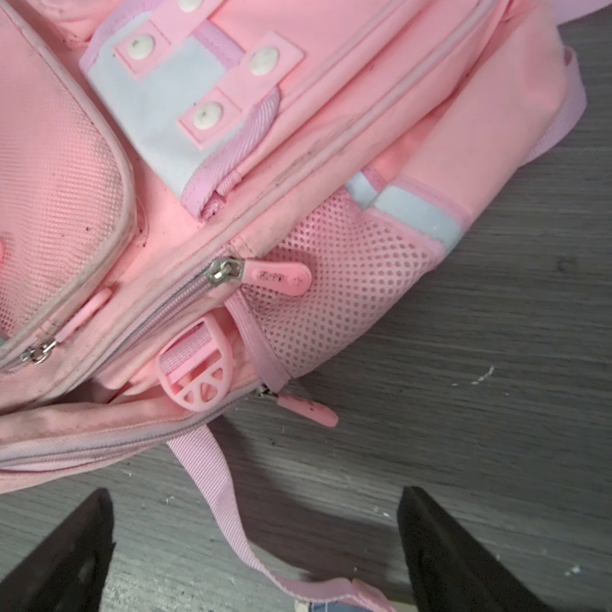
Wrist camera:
Is the bag at (135, 198) beyond where the jaws end up after a 0.07 metres advance along their pointing direction? Reply YES or NO. Answer: YES
Distance and direction, both horizontal and vertical, from the gripper's aim to the bag at (135, 198)? (Unit: m) Number only. Count right and up as positive. Answer: [-0.051, 0.061]
How deep is the pink strap at (197, 451) relative to the fingertips, in the gripper's pointing direction? (Unit: m) Number only. Answer: 0.056
For alignment with the pink strap at (197, 451), what lateral step should the arm take? (Unit: m) Number only. Count right as positive. Answer: -0.029
